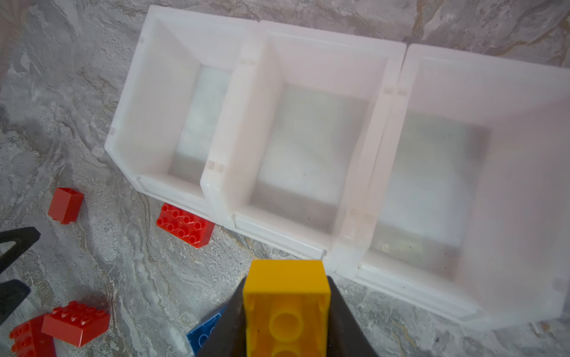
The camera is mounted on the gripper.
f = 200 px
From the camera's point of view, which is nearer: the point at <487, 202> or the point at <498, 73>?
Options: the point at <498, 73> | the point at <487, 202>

the point at <498, 73>

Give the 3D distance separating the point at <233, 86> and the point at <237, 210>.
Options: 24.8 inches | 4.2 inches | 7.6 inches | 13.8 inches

4.2 inches

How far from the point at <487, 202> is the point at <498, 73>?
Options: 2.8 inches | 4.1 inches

4.1 inches

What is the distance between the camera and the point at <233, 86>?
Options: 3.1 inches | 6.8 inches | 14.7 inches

6.8 inches

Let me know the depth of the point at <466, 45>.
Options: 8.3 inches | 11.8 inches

8.3 inches

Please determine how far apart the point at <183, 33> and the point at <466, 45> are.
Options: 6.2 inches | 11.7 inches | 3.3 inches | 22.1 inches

11.7 inches

